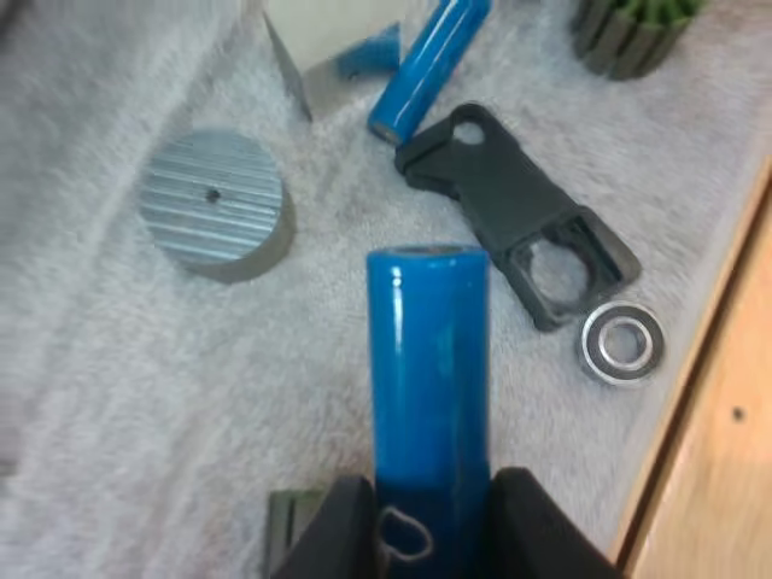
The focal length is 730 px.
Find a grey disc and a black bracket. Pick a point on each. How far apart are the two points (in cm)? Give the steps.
Grey disc: pixel (215, 205), depth ≈ 25.4 cm
Black bracket: pixel (513, 205), depth ≈ 27.0 cm
Difference across the image ≈ 10.5 cm
Depth difference = 27.0 − 25.4 = 1.6 cm
Total distance = √(difference across the image² + depth difference²) = √(10.5² + 1.6²) = 10.6 cm
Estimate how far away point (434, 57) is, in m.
0.28
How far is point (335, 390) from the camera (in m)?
0.27
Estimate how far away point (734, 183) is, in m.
0.29
